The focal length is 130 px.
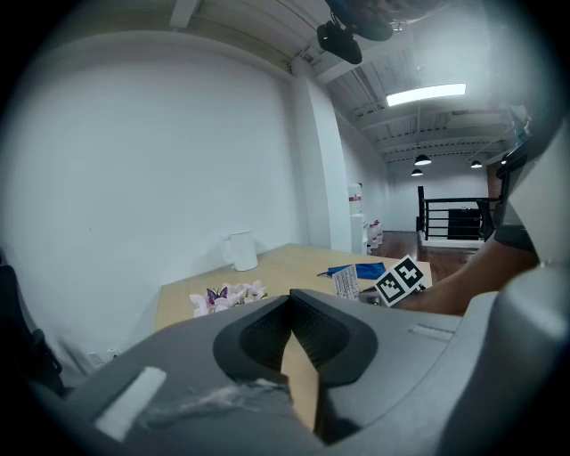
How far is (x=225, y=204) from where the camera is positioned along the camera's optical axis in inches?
32.93

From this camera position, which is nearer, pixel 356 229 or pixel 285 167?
pixel 285 167

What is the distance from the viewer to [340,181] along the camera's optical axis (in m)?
1.349

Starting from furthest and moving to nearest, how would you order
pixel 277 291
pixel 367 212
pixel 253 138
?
pixel 367 212 > pixel 253 138 > pixel 277 291

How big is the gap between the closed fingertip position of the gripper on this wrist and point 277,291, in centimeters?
45.9

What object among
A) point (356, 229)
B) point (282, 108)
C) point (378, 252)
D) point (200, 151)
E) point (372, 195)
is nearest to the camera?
point (200, 151)

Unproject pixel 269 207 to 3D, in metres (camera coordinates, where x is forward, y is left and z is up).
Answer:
(1.067, 0.127, 0.146)

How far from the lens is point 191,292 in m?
0.531

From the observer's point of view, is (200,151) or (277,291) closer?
(277,291)

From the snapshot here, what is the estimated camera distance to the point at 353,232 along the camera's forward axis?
1770mm

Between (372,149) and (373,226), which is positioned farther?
(372,149)

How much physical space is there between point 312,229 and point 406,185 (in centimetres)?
460.1

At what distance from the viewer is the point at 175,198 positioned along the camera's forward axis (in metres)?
0.635

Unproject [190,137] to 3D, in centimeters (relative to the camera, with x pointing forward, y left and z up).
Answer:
(64.4, 58.8, 54.4)

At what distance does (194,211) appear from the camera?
71.1cm

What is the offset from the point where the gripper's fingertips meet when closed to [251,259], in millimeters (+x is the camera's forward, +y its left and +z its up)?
(657, 206, -150)

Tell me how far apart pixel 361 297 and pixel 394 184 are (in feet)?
17.256

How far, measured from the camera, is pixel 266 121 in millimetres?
1003

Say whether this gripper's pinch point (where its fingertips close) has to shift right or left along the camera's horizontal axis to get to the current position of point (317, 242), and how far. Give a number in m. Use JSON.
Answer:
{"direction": "right", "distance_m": 0.320}

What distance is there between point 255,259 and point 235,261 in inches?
4.65

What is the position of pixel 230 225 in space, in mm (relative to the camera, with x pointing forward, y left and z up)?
(861, 367, -4)

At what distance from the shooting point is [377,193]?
329.5cm

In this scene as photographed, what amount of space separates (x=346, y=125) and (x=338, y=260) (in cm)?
263.5

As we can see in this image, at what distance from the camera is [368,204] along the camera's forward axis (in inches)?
109.04

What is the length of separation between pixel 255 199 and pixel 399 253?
8.936 ft

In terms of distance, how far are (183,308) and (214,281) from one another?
22.4 cm

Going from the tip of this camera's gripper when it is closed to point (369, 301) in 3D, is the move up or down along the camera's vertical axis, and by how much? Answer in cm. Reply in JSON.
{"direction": "down", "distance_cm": 14.9}
